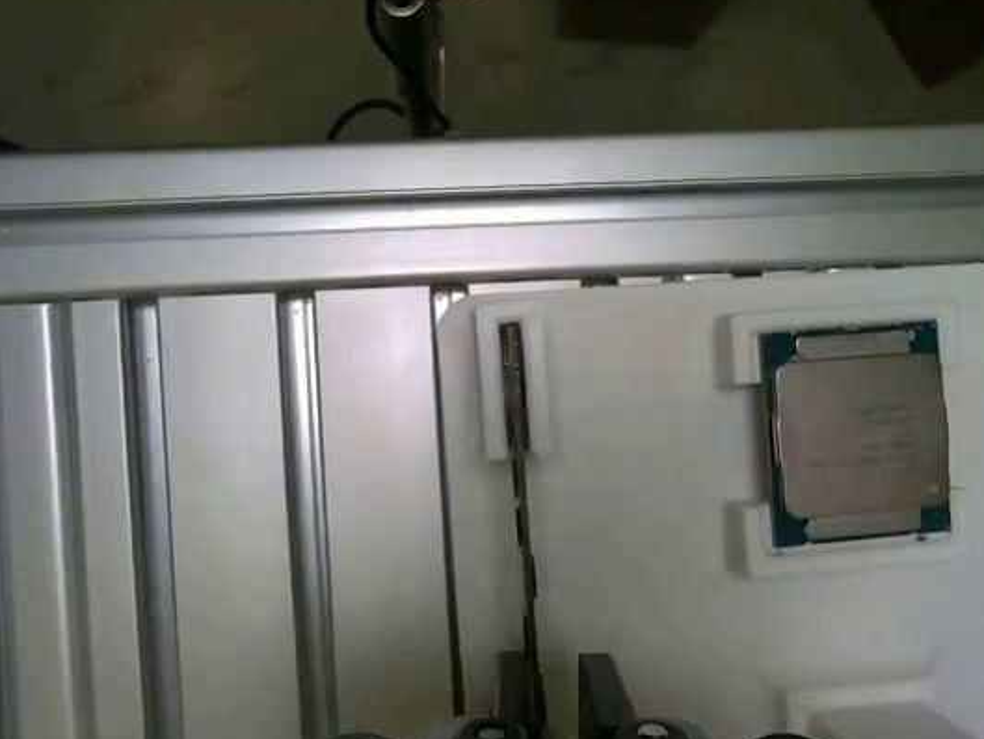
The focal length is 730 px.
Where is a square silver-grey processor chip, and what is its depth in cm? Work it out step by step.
Location: (862, 447)
Edges: (773, 443), (946, 427)
Size in the image = √((946 − 773)² + (443 − 427)²) = 174 px
Physical size ≈ 4.3 cm
Distance = focal length × physical size ÷ size in the image = 730 × 4.3 ÷ 174 = 18.0 cm
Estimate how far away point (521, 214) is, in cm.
19.4
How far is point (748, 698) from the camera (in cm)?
18.7
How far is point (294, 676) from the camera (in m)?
0.189
